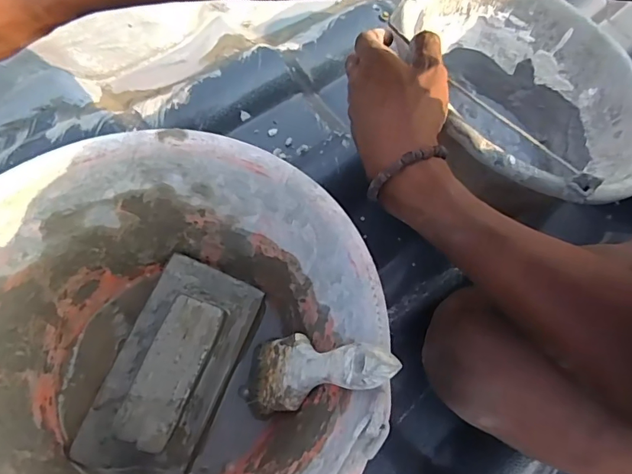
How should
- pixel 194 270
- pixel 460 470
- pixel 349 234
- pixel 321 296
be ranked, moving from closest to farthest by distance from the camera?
pixel 349 234 < pixel 321 296 < pixel 194 270 < pixel 460 470

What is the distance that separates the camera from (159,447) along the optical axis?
0.288m

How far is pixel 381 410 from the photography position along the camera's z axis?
0.749 feet

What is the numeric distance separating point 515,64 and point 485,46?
0.042 m

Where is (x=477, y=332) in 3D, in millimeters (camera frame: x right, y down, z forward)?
(125, 74, 356)

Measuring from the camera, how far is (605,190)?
37.1 cm

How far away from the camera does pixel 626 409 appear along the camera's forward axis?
305mm

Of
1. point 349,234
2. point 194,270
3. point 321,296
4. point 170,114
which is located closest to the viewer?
point 349,234

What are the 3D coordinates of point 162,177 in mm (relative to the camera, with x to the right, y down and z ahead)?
(-98, -38, 294)

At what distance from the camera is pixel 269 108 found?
54.6 cm

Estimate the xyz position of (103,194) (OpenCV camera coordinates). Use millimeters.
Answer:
(-132, -27, 285)

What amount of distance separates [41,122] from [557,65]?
55.0cm

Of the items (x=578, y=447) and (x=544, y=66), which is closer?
(x=578, y=447)

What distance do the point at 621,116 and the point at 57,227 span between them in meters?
0.514

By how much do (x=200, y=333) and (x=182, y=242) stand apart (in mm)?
79

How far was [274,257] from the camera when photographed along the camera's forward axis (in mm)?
337

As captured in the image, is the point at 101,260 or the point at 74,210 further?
the point at 101,260

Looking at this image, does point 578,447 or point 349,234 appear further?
point 578,447

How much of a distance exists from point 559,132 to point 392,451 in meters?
0.389

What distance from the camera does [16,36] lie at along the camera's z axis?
1.036 ft

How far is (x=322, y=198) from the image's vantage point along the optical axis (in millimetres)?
286

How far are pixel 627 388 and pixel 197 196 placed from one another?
31.4 centimetres

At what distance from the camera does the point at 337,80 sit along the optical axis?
0.613 m
